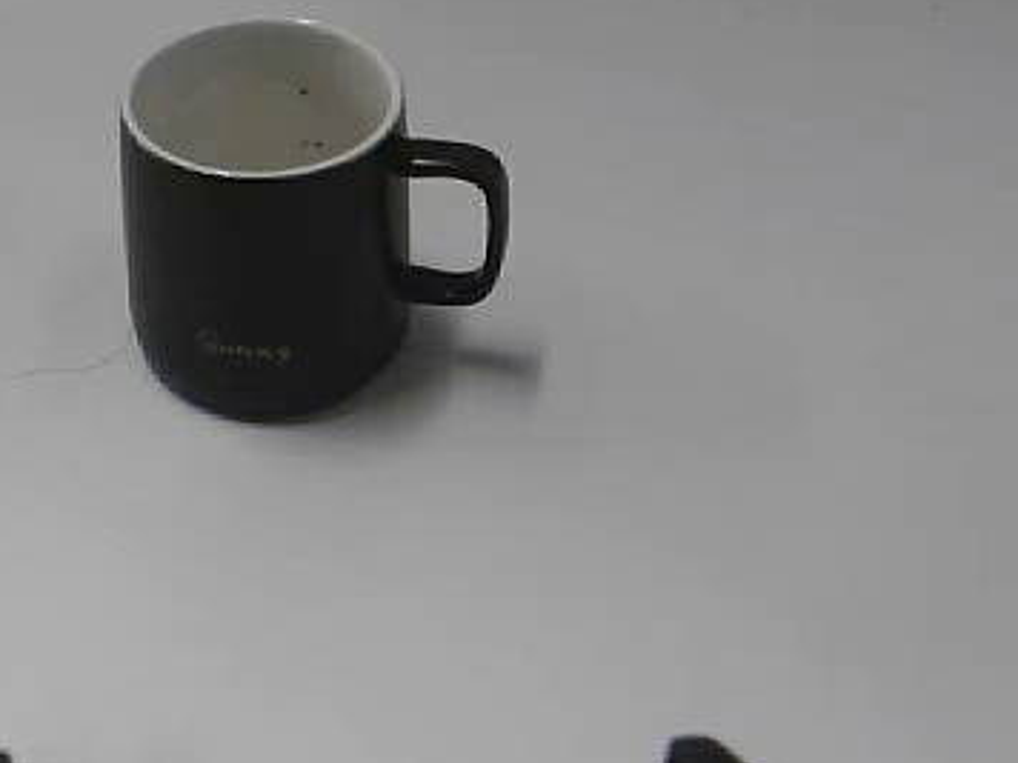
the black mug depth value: 37.0 centimetres
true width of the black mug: 11.1 centimetres
